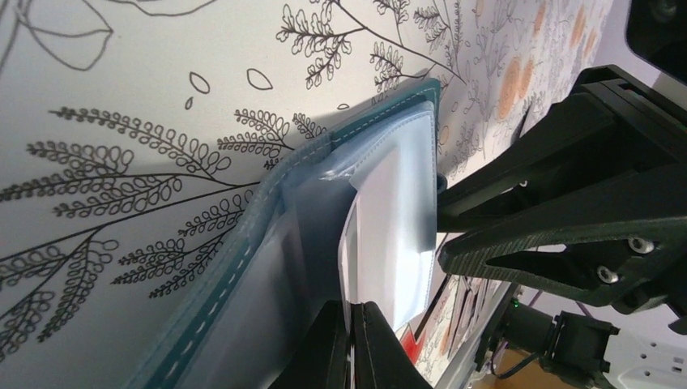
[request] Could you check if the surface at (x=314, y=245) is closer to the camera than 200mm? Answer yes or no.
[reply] Yes.
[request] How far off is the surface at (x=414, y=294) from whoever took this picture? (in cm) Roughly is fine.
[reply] The surface at (x=414, y=294) sits about 14cm away.
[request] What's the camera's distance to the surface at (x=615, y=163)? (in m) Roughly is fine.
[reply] I'd estimate 0.13m.
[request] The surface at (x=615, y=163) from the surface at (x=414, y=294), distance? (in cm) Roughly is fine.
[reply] Around 9cm, point to point.
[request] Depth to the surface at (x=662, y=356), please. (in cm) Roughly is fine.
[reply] The surface at (x=662, y=356) sits about 38cm away.
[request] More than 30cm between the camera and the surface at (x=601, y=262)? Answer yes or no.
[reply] No.
